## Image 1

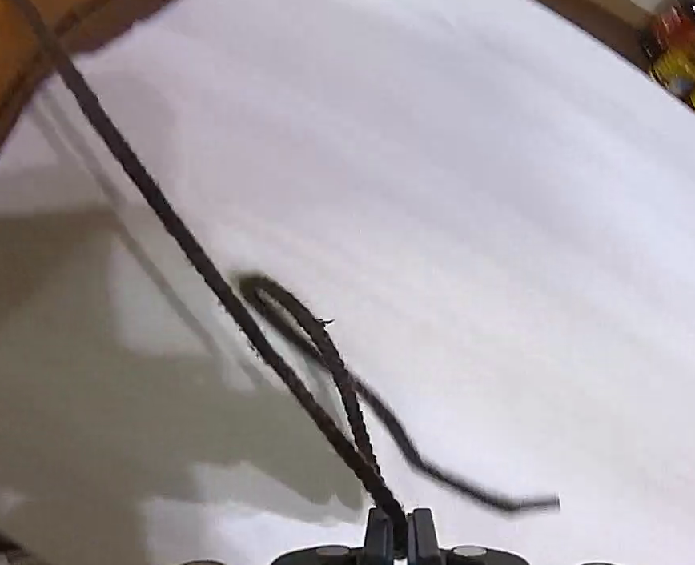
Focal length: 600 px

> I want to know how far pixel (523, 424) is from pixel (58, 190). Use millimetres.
245 millimetres.
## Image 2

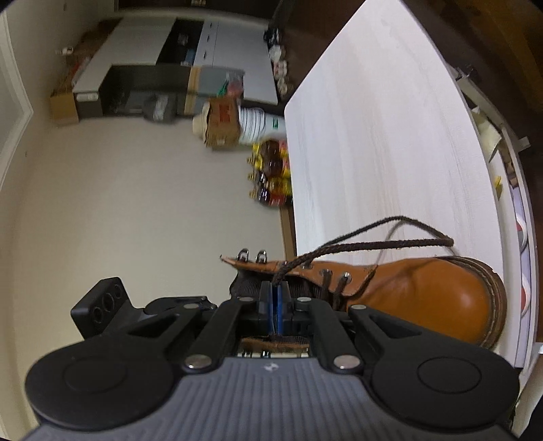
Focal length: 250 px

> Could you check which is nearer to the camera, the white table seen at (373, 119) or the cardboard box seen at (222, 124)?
The white table.
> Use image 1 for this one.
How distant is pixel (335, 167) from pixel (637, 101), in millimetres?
243 millimetres.
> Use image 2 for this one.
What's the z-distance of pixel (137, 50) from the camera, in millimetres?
1601 millimetres.
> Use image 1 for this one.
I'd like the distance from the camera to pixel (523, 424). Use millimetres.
263 millimetres.
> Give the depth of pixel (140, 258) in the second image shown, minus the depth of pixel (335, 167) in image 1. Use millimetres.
1256 millimetres.
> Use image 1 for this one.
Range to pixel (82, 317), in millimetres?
234 millimetres.
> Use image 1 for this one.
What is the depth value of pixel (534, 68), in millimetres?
362 millimetres.
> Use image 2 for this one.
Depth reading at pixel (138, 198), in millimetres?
1644 millimetres.
